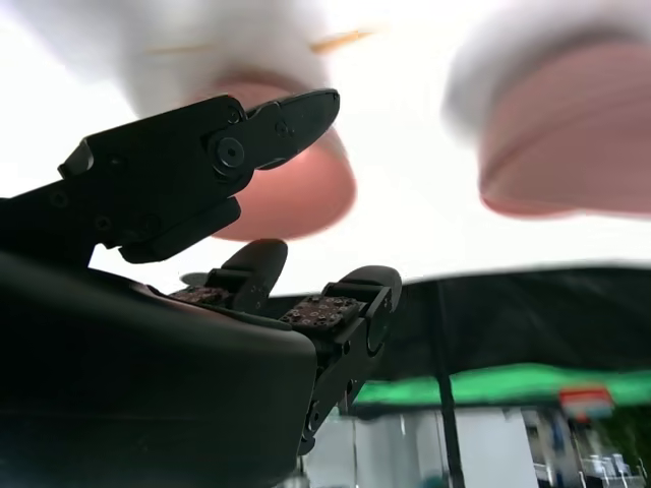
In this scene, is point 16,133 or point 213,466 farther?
point 16,133

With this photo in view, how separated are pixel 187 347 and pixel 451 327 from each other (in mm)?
913

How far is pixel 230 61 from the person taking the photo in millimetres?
212

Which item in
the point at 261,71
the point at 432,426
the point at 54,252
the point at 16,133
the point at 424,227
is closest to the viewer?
the point at 54,252

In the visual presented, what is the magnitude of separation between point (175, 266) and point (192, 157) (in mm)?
390

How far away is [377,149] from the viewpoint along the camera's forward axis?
0.288 m

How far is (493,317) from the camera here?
895 millimetres

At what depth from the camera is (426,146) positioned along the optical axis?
0.287 metres

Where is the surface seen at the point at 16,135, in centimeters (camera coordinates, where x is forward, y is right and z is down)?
(25.0, -19.7, -7.0)

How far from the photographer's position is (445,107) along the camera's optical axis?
0.252 m

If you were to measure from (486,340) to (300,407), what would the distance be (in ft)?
2.928

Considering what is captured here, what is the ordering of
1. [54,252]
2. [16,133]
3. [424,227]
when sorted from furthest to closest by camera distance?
[424,227] → [16,133] → [54,252]

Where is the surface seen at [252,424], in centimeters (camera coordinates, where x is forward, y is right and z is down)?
(7.6, -1.4, 3.4)

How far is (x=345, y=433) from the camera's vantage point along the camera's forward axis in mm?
1927

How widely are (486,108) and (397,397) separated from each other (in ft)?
2.795

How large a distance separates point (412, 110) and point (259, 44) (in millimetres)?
103

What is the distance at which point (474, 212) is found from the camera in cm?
38.0

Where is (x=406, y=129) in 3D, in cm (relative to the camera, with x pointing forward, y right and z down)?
(26.9, 5.2, -7.9)

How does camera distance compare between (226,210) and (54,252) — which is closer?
(54,252)

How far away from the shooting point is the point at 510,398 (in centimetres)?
101.8

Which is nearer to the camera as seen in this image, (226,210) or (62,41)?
(226,210)

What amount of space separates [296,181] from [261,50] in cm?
9.5

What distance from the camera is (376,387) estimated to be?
91.1 cm
